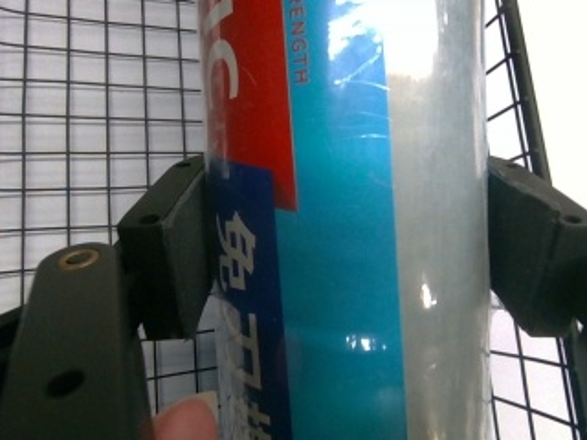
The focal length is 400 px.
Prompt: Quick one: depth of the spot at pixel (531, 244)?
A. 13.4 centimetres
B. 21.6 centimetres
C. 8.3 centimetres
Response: C

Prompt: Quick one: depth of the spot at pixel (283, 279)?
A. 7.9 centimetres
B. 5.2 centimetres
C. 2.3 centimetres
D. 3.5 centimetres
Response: A

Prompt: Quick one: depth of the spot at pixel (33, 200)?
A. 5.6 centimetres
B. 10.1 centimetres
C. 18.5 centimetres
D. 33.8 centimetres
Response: C

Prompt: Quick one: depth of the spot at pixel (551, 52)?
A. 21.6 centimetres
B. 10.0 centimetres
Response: A

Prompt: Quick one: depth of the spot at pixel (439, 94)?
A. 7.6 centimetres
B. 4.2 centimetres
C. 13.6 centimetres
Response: A

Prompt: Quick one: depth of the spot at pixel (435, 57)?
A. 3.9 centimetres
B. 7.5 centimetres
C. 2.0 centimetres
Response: B

